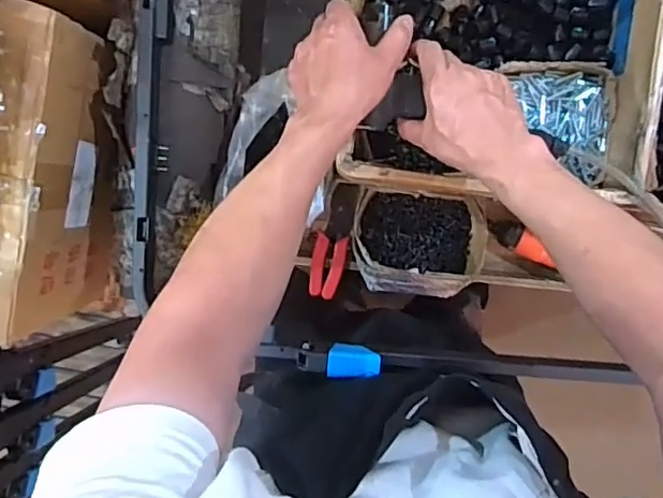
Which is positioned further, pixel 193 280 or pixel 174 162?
pixel 174 162

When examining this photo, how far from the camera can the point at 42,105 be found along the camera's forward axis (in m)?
0.585

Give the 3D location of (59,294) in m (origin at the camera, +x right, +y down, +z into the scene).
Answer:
(-0.318, 0.053, 0.707)

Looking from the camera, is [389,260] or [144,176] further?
[389,260]

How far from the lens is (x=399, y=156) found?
0.769 meters

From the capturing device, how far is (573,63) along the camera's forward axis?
743 millimetres

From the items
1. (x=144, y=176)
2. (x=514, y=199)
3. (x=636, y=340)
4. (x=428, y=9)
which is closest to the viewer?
(x=636, y=340)

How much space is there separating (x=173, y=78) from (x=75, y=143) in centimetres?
12.9

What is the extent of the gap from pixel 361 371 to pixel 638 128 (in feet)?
1.325

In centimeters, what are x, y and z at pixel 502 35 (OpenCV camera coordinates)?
(21.9, -27.3, 77.4)

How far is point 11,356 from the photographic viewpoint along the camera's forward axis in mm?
639

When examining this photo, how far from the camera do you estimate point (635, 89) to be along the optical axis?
2.234 feet

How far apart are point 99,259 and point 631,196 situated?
0.646 meters

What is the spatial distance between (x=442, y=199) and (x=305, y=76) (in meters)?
0.322

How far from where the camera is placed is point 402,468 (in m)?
0.404

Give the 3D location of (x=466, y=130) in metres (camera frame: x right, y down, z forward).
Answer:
(0.126, -0.111, 0.566)

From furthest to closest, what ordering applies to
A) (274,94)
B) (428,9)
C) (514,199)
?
(428,9) > (274,94) > (514,199)

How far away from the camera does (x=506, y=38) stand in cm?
77.3

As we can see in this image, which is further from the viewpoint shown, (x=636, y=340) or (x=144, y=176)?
(x=144, y=176)

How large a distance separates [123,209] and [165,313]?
251 mm

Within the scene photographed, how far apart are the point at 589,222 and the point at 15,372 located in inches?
23.45

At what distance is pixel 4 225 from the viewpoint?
0.596 meters

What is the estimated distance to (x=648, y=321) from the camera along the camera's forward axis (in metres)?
0.447
